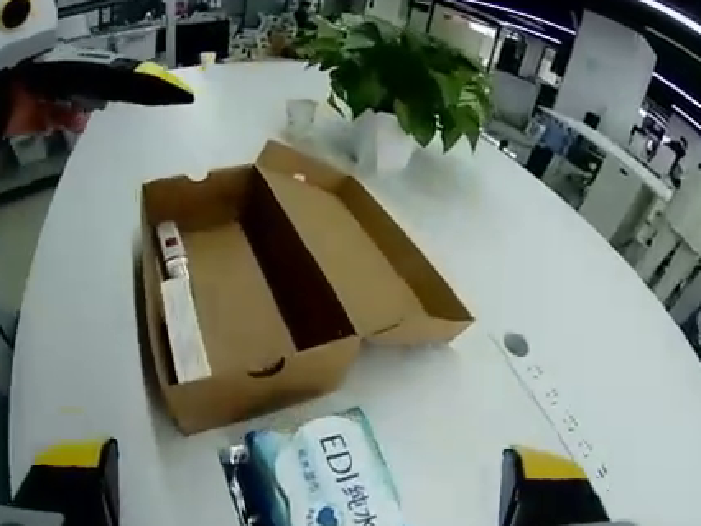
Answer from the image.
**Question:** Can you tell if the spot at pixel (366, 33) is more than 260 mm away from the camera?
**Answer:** Yep.

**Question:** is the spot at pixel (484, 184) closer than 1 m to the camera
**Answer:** Yep.

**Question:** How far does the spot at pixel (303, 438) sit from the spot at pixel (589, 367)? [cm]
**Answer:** About 43.3 cm.

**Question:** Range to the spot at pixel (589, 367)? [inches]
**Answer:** About 16.0 in.

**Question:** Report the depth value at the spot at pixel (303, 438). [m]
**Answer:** About 0.218 m.

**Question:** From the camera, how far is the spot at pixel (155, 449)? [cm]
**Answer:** About 23.2 cm.

